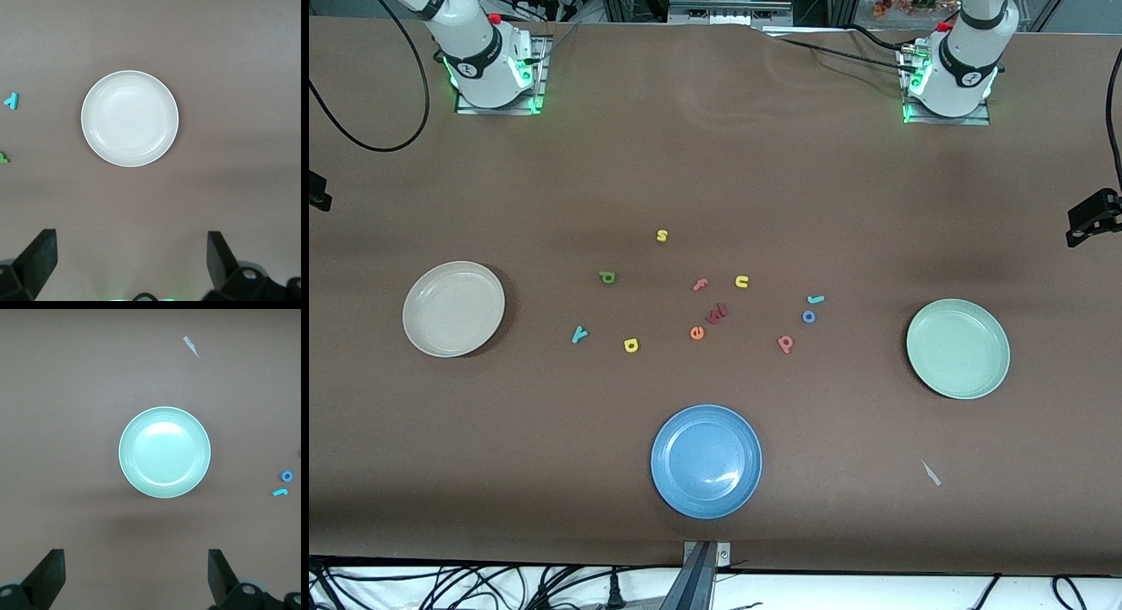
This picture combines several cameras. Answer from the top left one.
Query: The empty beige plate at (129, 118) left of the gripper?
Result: Yes.
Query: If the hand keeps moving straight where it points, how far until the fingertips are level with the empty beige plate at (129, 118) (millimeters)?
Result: 391mm more.
